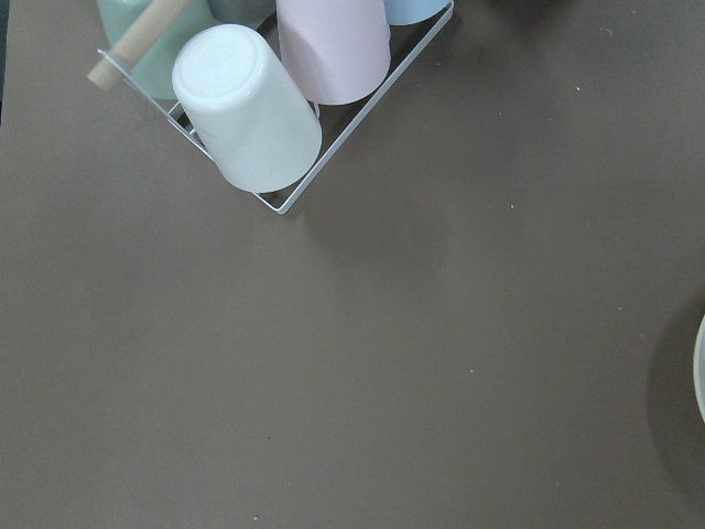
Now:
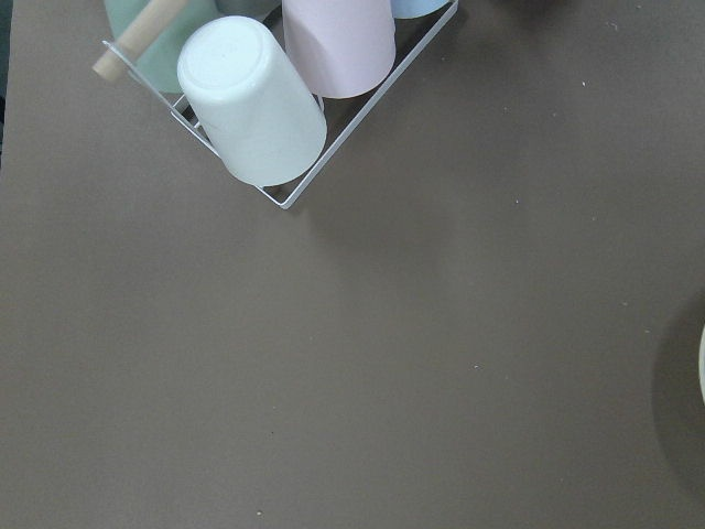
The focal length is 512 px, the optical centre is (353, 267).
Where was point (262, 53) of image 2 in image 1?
[257, 61]
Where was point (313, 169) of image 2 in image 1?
[308, 175]
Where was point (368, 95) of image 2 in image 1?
[363, 101]
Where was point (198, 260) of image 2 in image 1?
[195, 266]
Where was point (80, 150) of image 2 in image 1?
[77, 156]
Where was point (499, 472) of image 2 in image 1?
[496, 476]
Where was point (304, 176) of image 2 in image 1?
[300, 182]
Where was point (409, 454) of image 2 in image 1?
[405, 459]
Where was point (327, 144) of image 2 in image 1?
[323, 151]
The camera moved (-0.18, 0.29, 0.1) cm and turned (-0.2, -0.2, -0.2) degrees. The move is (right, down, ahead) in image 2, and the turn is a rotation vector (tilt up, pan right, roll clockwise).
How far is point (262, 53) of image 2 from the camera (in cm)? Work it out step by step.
In image 1: (257, 61)
Lens distortion: small
Without the rotation = (257, 61) rotated by (0.2, 0.2, 0.2) degrees = (259, 59)
Disparity in y = 59 - 53 = 6 px, too small to triangulate
Depth by eye ~ 27.2 cm
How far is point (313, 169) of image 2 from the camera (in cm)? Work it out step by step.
In image 1: (308, 175)
Lens distortion: small
Without the rotation = (308, 175) rotated by (0.2, 0.2, 0.2) degrees = (310, 173)
Disparity in y = 173 - 169 = 4 px, too small to triangulate
Depth by eye ~ 42.4 cm
